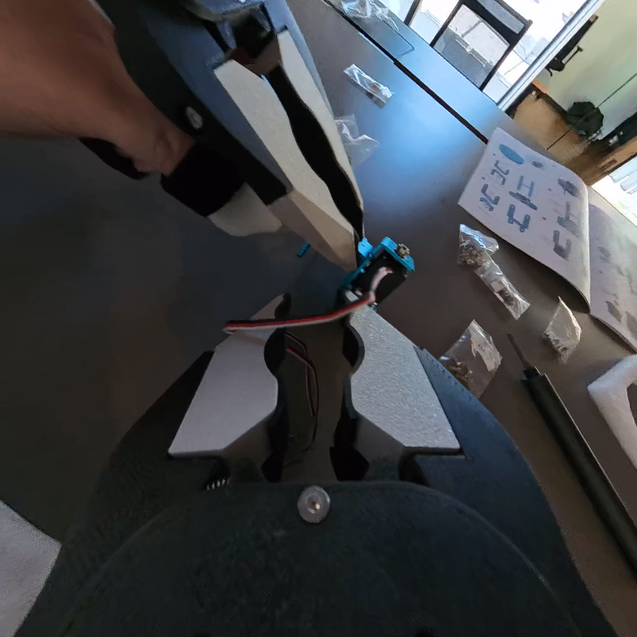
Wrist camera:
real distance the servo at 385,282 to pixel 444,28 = 2467 mm.
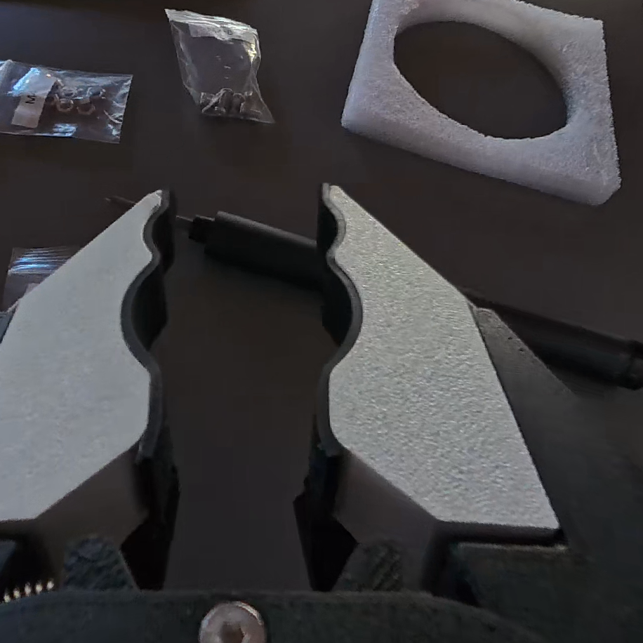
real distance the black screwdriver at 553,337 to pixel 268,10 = 199 mm.
